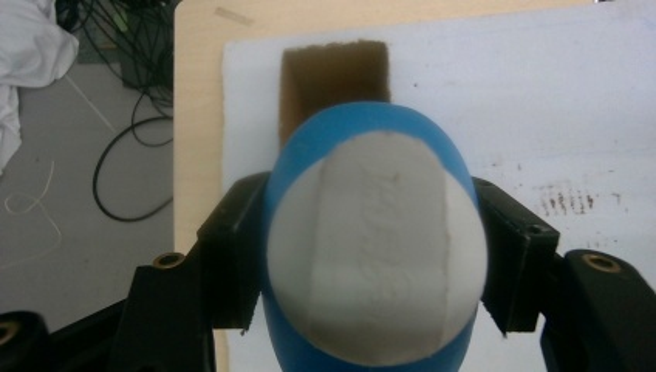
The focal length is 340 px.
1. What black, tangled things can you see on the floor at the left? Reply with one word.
Cables
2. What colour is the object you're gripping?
The object I'm gripping is blue and white.
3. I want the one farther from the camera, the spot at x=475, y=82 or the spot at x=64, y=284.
the spot at x=64, y=284
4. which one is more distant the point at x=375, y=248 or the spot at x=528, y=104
the spot at x=528, y=104
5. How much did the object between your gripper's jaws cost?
I can't tell its price.
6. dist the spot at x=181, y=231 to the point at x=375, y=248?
48.8 centimeters
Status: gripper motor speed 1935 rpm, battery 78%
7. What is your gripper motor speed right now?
1935 rpm
